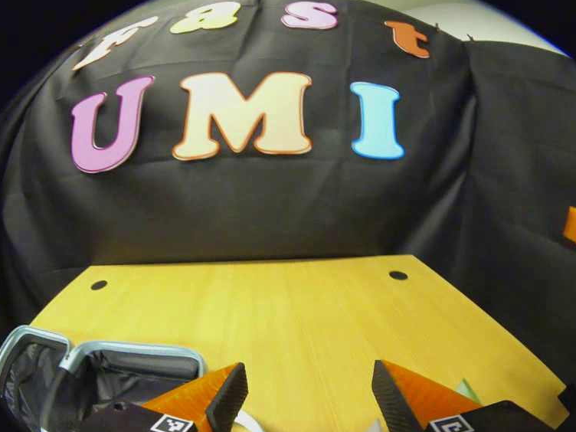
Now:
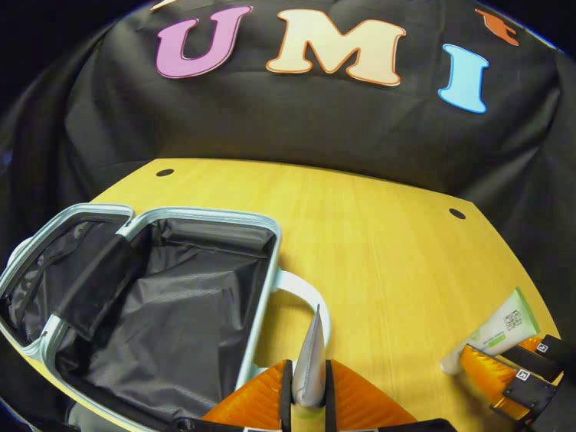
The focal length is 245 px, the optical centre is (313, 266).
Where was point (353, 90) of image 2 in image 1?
[265, 167]
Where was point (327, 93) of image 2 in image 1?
[239, 176]
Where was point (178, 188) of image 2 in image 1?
[113, 304]
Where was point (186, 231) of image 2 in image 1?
[122, 361]
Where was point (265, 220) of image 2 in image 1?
[187, 351]
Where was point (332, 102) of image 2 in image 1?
[245, 185]
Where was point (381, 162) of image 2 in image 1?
[308, 240]
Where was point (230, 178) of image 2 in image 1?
[160, 285]
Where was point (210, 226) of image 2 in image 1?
[139, 358]
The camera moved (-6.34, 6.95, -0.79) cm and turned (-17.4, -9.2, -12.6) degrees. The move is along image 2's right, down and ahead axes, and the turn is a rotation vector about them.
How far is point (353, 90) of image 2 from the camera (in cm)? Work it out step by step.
Same point in image 1: (265, 167)
Lens distortion: too large to triangulate
Estimated depth: about 46.4 cm
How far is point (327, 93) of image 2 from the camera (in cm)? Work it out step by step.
Same point in image 1: (239, 176)
Lens distortion: too large to triangulate
Estimated depth: about 47.5 cm
